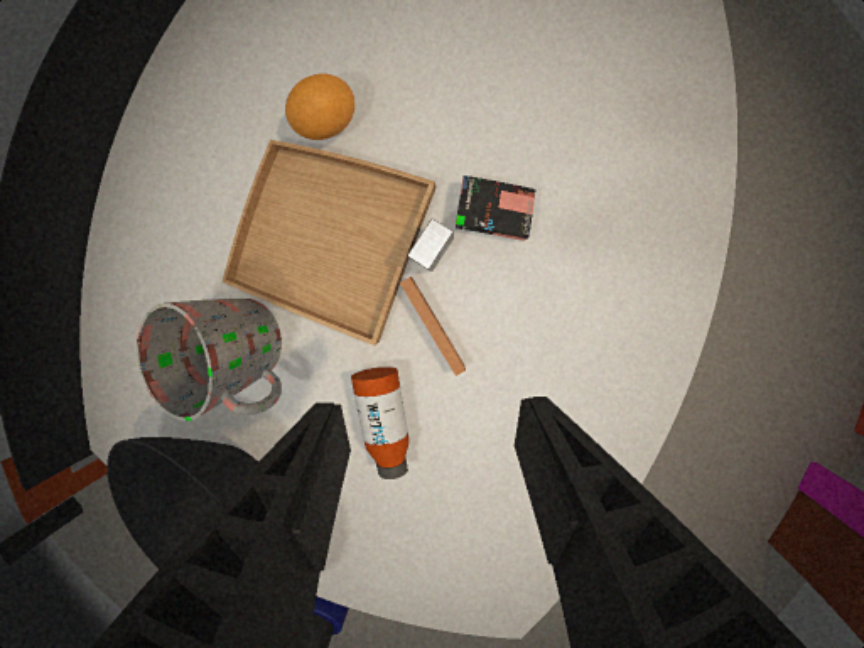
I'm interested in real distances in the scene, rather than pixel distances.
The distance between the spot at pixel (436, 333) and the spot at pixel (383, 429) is 0.096 meters.
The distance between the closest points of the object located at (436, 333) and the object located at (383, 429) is 0.042 meters.
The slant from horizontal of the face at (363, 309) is 0°.
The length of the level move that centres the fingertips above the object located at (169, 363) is 0.214 meters.
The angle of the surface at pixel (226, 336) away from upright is 1°.
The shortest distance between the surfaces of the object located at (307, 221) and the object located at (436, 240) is 0.005 meters.
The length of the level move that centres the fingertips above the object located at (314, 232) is 0.146 meters.
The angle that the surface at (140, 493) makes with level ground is 67°.
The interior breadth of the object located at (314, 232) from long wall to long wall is 0.145 meters.
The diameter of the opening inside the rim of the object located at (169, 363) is 0.089 meters.
